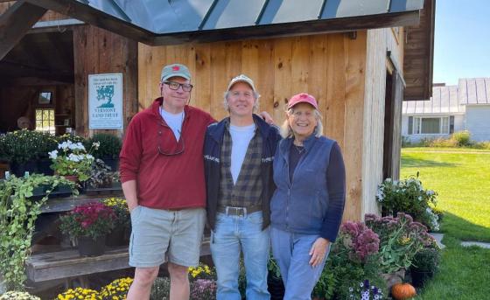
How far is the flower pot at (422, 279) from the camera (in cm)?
444.5
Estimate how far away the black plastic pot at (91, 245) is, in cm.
347.3
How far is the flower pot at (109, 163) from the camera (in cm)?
474.6
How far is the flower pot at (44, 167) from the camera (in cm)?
422.3
